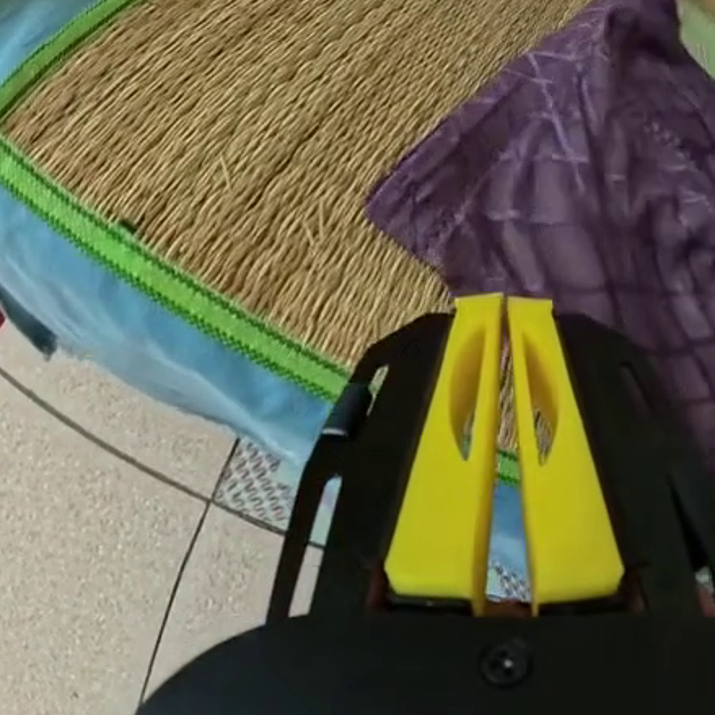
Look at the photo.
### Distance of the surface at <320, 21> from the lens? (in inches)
9.2 inches

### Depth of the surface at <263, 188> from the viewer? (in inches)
8.0 inches

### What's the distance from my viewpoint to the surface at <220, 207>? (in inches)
7.7 inches

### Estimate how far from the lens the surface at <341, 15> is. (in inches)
9.4 inches

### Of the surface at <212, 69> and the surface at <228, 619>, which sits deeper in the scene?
the surface at <228, 619>

